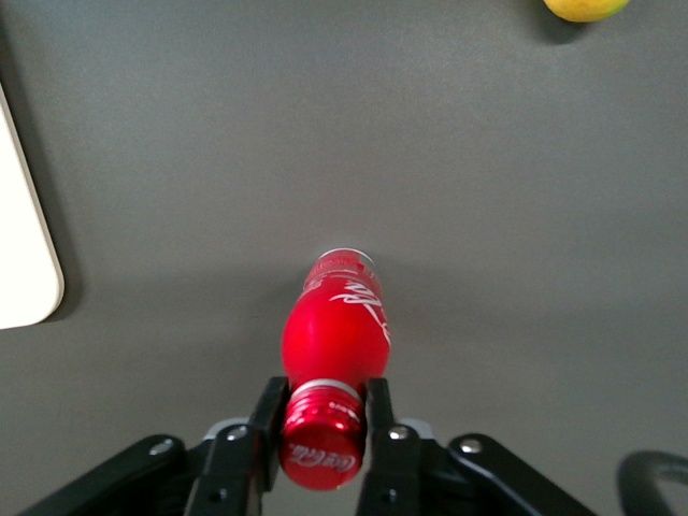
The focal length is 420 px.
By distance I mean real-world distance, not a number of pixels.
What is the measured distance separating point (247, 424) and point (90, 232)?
241mm

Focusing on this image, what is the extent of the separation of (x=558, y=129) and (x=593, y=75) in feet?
0.129

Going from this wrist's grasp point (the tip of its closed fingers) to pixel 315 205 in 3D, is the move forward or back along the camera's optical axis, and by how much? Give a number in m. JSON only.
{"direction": "forward", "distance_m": 0.132}

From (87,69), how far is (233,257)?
0.155 m

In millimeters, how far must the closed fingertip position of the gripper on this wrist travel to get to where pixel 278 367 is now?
165

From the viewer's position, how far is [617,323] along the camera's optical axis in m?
0.304

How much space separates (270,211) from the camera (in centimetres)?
28.8

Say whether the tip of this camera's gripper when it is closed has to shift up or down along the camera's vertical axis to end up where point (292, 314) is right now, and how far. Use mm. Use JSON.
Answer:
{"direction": "up", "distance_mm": 29}

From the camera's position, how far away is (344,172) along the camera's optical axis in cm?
28.3

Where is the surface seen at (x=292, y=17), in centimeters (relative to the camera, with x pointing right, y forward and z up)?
(-3.6, 26.3, 15.4)

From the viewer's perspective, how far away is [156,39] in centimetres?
26.5

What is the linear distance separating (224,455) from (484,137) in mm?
251

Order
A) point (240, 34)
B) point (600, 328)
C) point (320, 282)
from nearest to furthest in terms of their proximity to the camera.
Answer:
point (320, 282)
point (240, 34)
point (600, 328)

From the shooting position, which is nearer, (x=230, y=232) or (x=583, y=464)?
(x=230, y=232)

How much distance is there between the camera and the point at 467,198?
0.286m

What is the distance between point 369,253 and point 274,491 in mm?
211

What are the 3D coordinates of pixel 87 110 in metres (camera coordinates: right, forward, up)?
(-0.175, 0.274, 0.099)

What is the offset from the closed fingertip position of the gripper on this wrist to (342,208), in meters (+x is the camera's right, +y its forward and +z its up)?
(0.005, 0.132, 0.088)

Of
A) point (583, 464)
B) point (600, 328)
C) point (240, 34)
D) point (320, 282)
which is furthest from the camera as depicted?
point (583, 464)

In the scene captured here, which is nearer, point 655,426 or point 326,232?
point 326,232

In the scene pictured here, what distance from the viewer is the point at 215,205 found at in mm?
288

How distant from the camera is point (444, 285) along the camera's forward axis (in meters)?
0.298

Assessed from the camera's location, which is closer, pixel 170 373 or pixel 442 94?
pixel 442 94

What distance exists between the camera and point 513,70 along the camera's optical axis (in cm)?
26.8

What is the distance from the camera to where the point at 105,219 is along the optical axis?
290mm

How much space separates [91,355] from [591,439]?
39.2 centimetres

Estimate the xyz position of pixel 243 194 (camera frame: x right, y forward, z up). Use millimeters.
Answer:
(-73, 286, 45)
